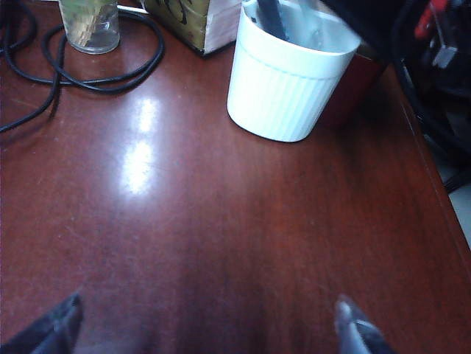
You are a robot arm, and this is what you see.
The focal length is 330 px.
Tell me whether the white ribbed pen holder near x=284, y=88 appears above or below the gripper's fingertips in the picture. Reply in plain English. The white ribbed pen holder near x=284, y=88 appears above the gripper's fingertips in the picture.
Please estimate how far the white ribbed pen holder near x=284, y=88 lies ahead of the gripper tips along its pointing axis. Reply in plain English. Roughly 188 mm ahead of the tips.
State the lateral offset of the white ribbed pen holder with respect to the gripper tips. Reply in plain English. Looks like 39 mm to the right.
